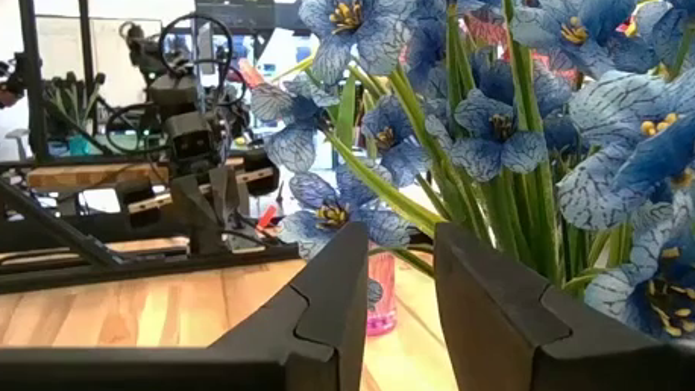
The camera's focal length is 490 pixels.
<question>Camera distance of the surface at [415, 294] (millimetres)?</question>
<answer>661</answer>
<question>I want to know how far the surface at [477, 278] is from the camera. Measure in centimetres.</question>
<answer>7.8</answer>
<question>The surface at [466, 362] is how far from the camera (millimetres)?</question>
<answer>86</answer>
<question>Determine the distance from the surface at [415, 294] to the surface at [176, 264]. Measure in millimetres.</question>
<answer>353</answer>
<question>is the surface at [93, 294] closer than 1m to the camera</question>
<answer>yes</answer>
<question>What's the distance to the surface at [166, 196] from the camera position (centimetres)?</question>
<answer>57.9</answer>
